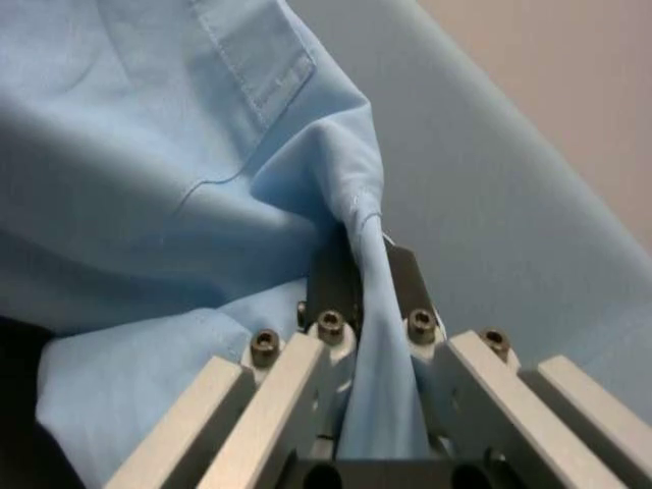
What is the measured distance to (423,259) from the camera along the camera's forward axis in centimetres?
49.8

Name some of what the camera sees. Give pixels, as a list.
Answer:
- shirt (204, 164)
